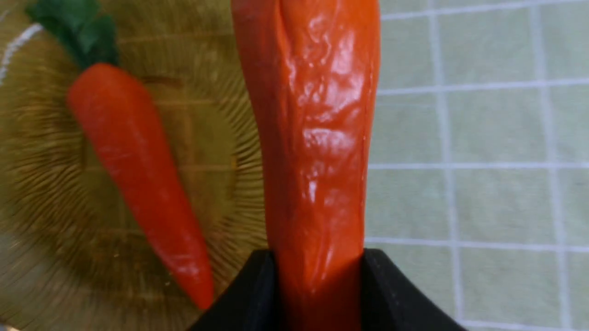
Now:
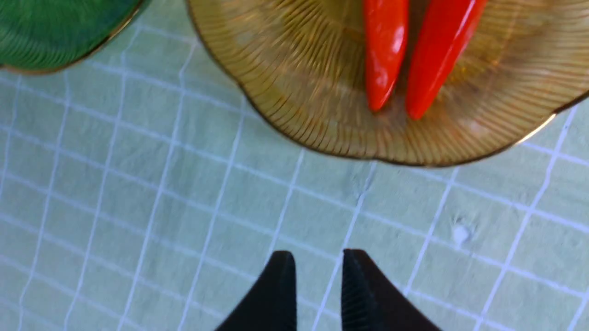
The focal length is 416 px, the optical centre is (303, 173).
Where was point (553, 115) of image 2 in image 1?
hidden
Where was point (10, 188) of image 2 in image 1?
out of view
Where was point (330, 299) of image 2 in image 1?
out of view
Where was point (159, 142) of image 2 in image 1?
out of view
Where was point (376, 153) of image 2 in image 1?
out of view
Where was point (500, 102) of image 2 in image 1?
hidden
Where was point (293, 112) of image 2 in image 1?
out of view
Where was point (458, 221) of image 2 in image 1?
out of view
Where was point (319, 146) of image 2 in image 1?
out of view
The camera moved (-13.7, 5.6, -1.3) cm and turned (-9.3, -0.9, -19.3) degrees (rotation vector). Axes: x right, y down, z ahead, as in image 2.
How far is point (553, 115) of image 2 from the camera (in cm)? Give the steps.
In image 1: hidden, so can't triangulate
Estimated depth ≈ 21.3 cm
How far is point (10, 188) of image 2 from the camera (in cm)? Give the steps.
In image 1: out of view, so can't triangulate
Estimated depth ≈ 35.5 cm
